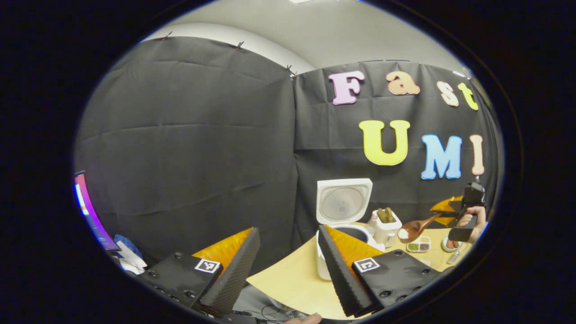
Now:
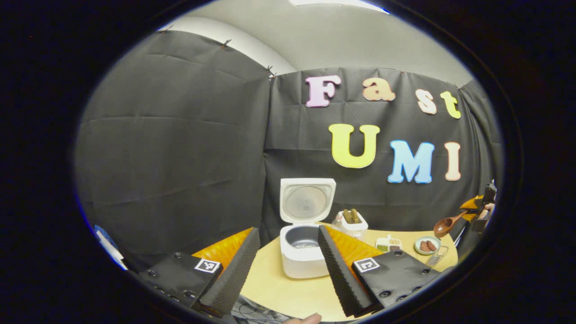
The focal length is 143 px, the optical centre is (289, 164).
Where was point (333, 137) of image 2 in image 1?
[364, 134]
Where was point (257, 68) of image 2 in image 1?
[276, 68]
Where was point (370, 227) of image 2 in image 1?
[404, 226]
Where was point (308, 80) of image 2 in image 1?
[330, 77]
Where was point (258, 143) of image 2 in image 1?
[288, 145]
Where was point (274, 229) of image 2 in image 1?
[307, 231]
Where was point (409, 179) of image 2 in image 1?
[441, 175]
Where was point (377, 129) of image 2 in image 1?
[407, 124]
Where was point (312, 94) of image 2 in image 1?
[338, 91]
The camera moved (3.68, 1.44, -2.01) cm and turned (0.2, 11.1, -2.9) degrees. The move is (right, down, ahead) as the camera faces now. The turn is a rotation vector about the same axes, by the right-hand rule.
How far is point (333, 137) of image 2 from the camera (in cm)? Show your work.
Same point in image 1: (364, 134)
Lens distortion: too large to triangulate
Depth ≈ 98.9 cm
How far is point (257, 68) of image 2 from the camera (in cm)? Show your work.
Same point in image 1: (276, 68)
Lens distortion: too large to triangulate
Depth ≈ 103.8 cm
